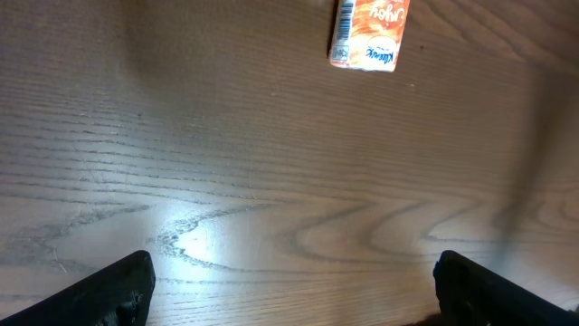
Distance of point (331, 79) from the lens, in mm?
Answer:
261 mm
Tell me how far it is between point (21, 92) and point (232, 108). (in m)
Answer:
0.131 m
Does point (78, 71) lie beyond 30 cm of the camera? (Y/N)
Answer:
N
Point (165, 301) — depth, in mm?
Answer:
263 mm
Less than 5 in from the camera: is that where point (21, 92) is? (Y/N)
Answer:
N
